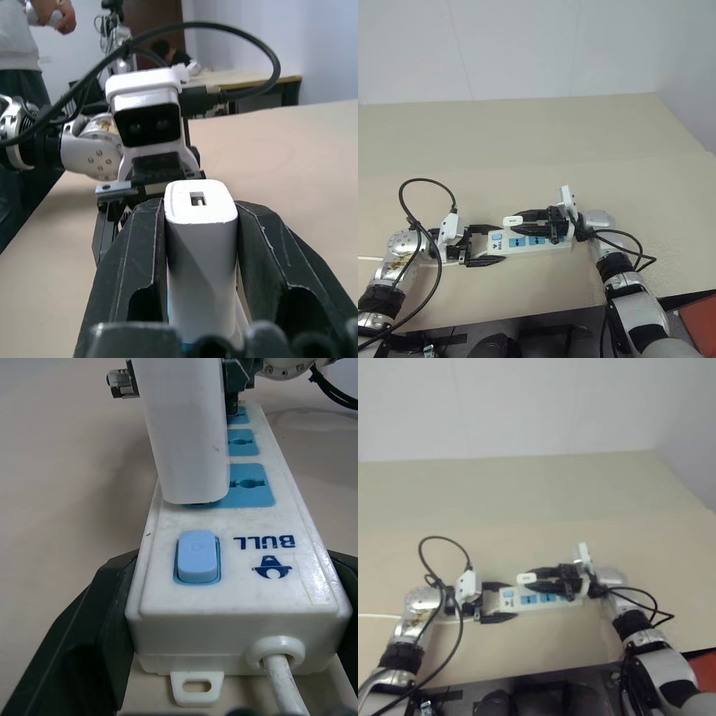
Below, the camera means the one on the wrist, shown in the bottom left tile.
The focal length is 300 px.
the switch at (198, 555) grasp width (inches)	0.4
